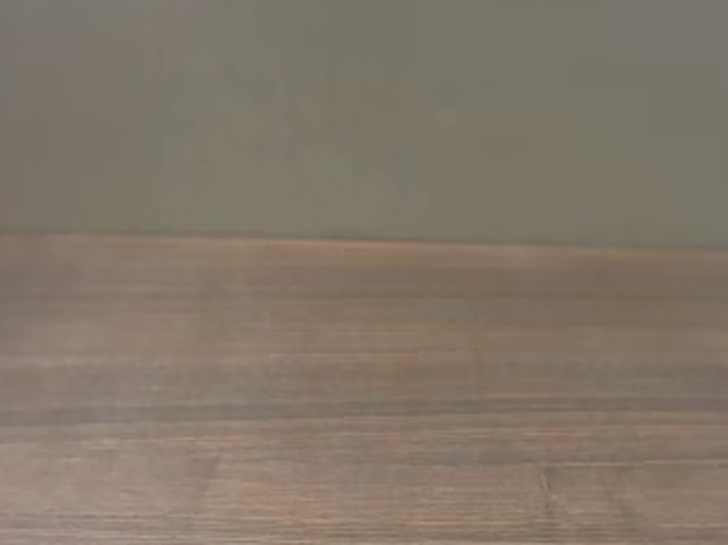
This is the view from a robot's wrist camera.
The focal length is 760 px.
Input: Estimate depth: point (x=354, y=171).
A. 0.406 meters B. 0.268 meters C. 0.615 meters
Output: C
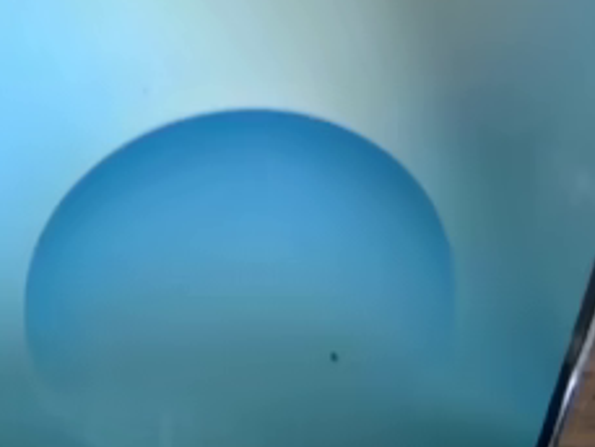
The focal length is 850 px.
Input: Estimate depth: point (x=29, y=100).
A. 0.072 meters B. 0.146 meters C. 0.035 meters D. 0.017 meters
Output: A
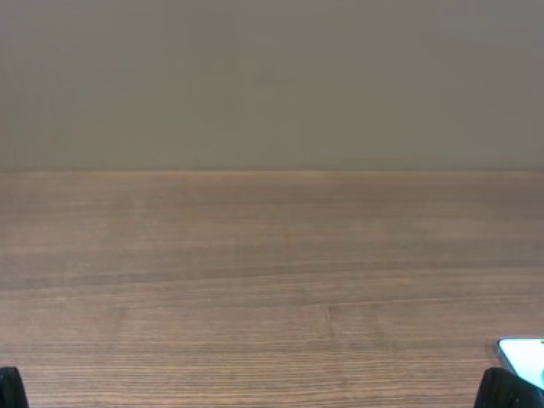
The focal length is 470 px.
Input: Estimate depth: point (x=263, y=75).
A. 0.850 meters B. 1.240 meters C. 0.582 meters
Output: C
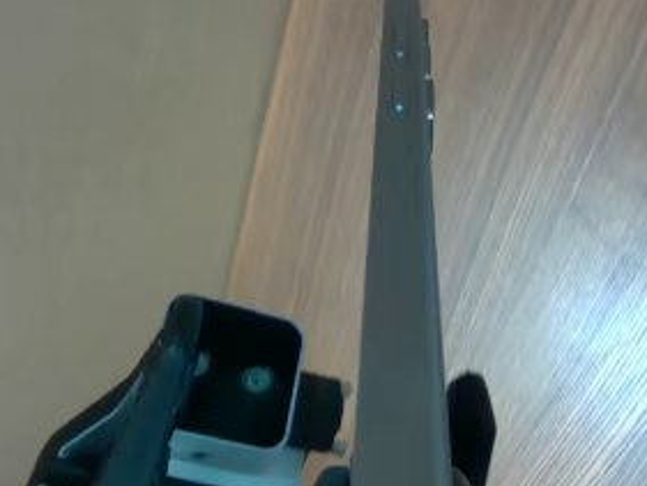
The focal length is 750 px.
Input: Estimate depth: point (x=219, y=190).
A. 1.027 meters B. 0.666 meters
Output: B
